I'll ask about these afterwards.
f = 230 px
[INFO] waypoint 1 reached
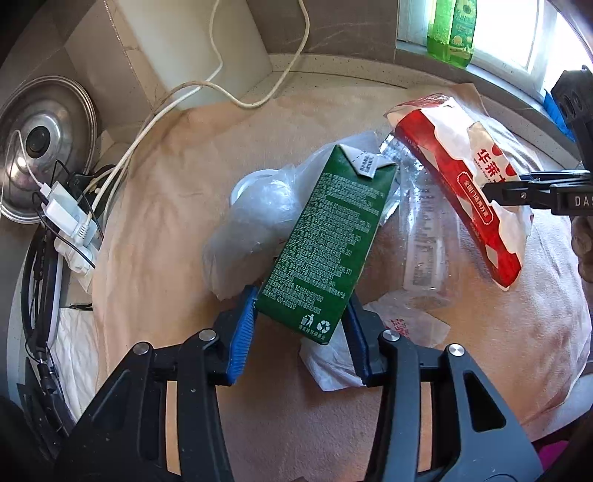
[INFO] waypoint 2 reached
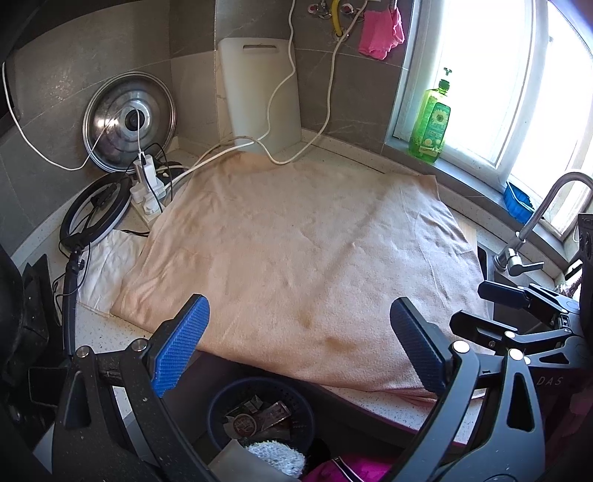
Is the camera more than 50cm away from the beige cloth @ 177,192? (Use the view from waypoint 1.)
No.
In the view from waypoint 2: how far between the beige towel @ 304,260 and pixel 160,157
Roughly 55.5cm.
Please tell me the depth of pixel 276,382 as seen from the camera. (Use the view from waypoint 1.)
It's 14.1cm away.
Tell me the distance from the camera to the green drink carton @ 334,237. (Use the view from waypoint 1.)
Depth: 10.5cm.
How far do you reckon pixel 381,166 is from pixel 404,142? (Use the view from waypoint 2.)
I'd say 12.6cm.
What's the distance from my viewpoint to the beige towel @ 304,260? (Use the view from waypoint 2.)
36.5cm from the camera.
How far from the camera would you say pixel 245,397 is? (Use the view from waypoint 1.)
Around 13.6cm.
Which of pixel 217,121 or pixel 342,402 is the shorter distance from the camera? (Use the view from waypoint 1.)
Pixel 342,402, it seems.
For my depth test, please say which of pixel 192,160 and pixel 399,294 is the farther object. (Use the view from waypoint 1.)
My answer is pixel 192,160.
